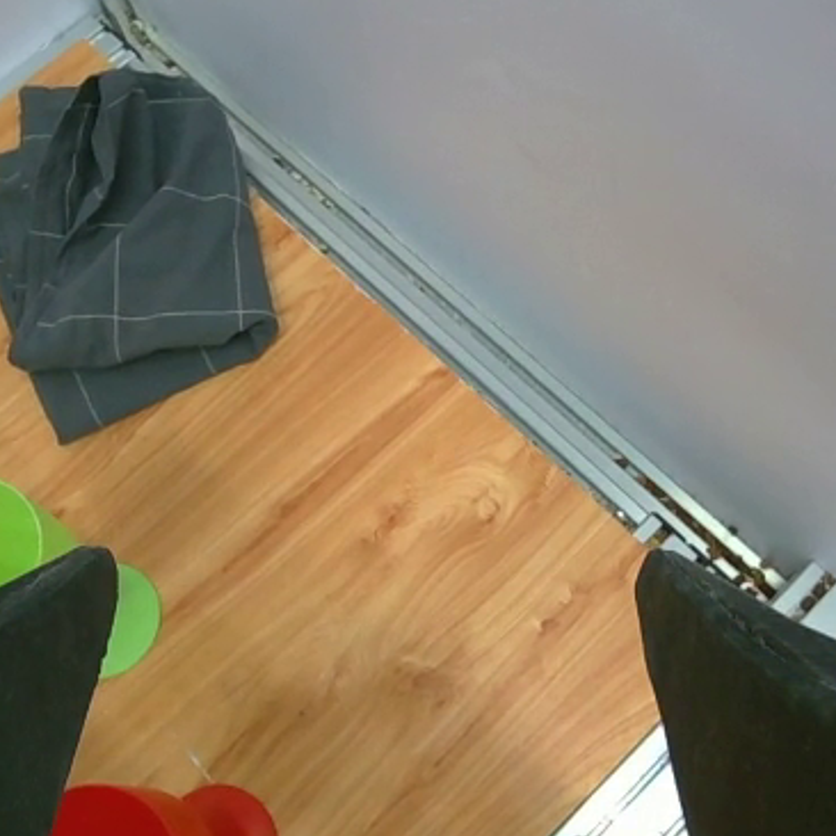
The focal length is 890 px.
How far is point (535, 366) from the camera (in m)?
0.63
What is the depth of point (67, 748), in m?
0.13
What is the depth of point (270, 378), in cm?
62.5
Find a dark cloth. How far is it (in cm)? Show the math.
Location: (110, 224)
Edges: (72, 90), (168, 393)
Size in pixels = √((168 − 72)² + (393 − 90)²) = 318 px
Real size ≈ 21.1 cm
Depth = focal length × real size ÷ size in pixels = 890 × 21.1 ÷ 318 = 59.1 cm
